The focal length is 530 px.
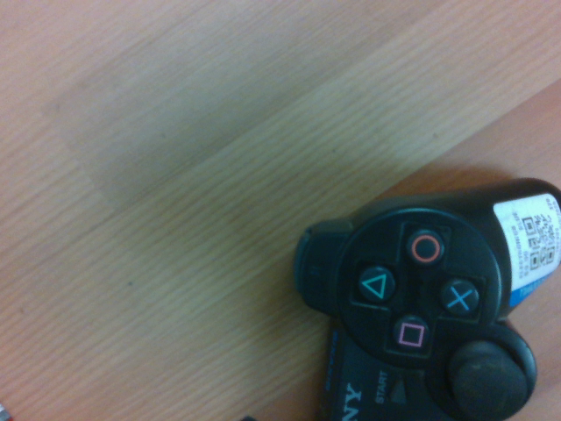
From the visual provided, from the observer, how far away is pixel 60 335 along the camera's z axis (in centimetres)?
21.2

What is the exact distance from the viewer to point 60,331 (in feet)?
0.70

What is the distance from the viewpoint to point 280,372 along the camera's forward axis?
220 mm

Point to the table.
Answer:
(175,175)

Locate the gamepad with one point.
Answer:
(429, 298)
